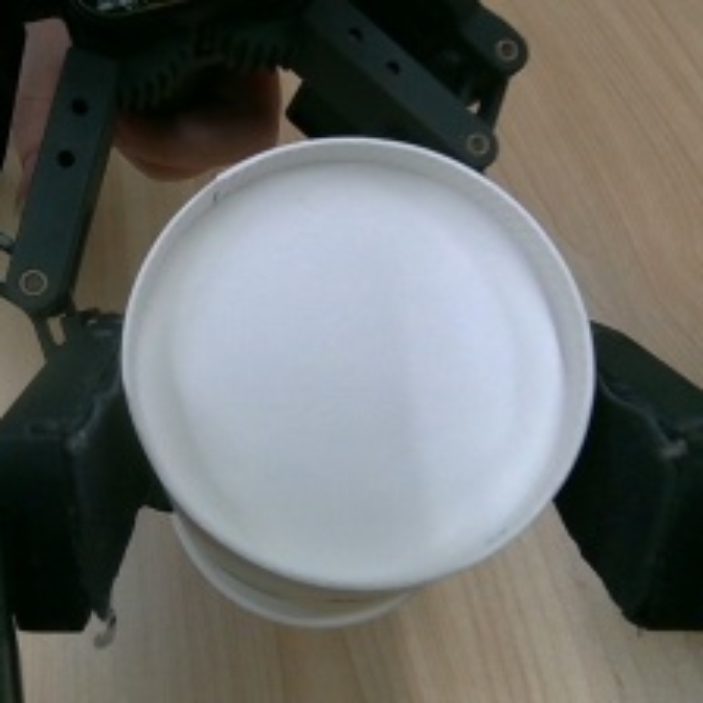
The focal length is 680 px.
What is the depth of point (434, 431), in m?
0.081
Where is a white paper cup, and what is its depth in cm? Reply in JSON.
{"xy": [362, 365], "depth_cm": 8.3}
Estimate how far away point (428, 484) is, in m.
0.079
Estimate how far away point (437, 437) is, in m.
0.081
